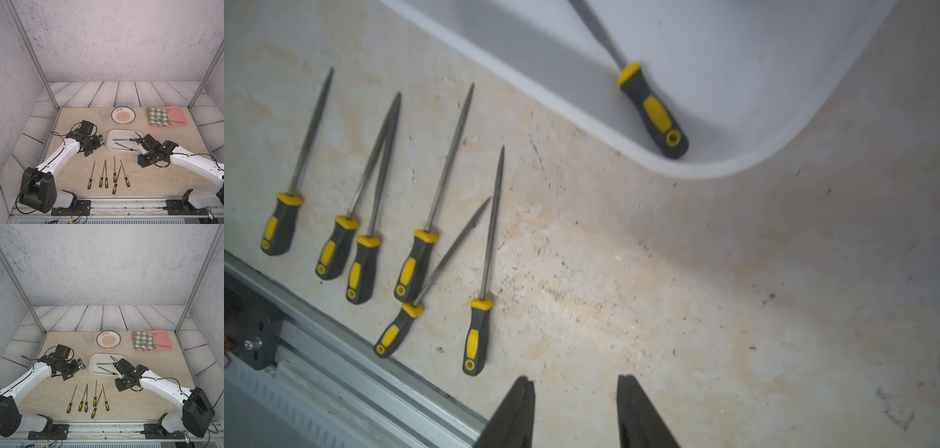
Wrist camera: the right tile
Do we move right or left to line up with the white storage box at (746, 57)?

right

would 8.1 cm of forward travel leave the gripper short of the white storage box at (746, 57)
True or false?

true

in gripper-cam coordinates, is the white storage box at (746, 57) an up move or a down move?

up

